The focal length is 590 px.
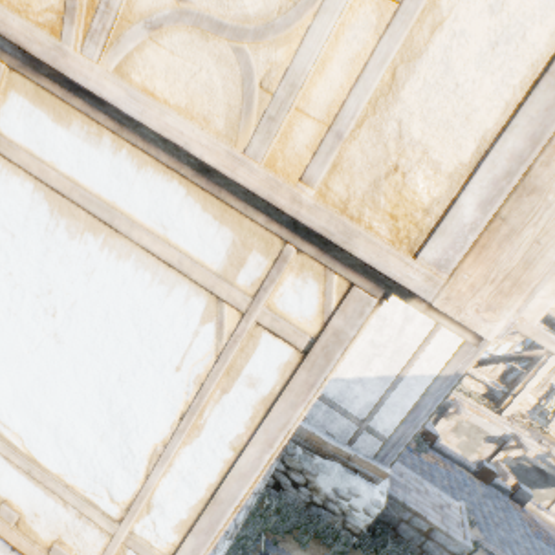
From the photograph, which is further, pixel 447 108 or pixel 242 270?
pixel 242 270

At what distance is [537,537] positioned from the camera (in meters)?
13.0

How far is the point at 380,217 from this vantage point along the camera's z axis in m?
2.96

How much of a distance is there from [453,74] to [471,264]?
820 mm

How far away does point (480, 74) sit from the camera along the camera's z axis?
9.32 ft

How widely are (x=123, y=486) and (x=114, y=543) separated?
423 mm

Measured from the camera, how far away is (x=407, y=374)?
8093mm

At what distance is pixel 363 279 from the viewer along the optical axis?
124 inches

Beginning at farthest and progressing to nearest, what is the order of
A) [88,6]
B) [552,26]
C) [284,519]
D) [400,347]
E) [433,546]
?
[433,546]
[400,347]
[284,519]
[88,6]
[552,26]

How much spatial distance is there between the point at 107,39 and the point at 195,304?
1.41 m

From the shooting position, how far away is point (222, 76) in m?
3.08

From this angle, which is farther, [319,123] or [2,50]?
[2,50]

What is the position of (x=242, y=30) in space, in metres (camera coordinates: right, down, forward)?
(-0.19, -1.12, 3.04)

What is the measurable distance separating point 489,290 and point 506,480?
49.2ft

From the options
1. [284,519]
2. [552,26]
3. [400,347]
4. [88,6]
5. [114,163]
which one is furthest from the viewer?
[400,347]

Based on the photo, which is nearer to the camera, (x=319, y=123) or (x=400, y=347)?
(x=319, y=123)

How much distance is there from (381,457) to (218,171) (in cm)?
625

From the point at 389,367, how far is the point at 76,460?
5.31 metres

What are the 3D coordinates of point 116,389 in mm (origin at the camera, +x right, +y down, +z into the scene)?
(-1022, 712, 3559)

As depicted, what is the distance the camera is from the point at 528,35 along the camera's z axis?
2.79 m

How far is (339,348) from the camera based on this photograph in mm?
3205

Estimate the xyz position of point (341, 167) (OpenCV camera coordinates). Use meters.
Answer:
(0.29, -0.48, 2.99)

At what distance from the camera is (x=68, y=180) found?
348 cm
